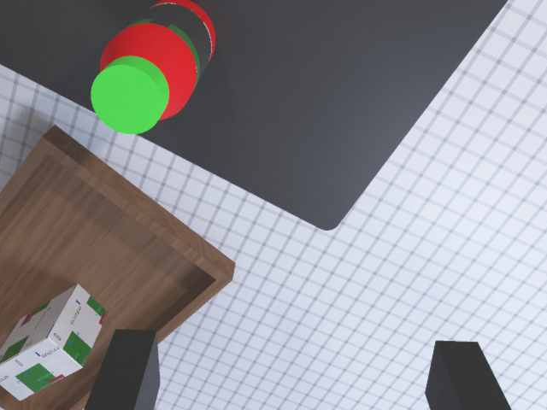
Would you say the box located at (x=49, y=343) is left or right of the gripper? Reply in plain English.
The lateral correction needed for the box located at (x=49, y=343) is to the left.
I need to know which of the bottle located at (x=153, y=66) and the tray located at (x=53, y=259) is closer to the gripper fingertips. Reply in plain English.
Of the bottle located at (x=153, y=66) and the tray located at (x=53, y=259), the manipulator's fingertips sit nearer to the bottle.
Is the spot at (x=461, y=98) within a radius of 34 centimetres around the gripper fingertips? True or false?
True.
